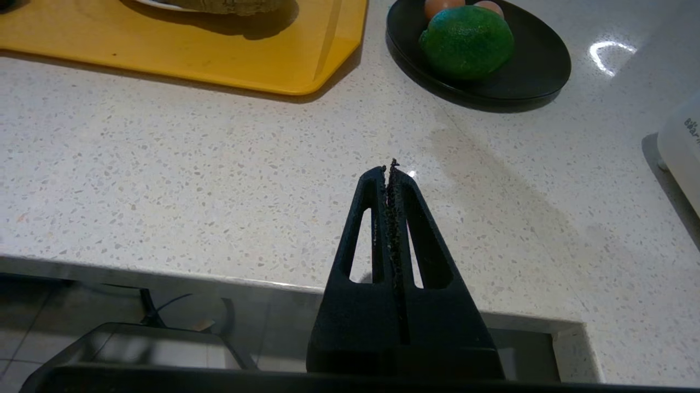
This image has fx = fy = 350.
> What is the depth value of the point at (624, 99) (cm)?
38.8 centimetres
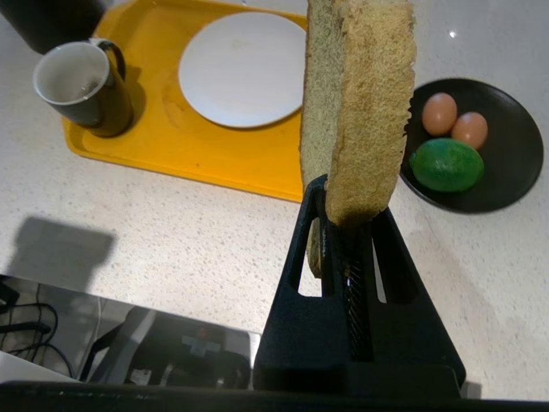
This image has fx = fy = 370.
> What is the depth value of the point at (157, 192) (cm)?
51.2 centimetres
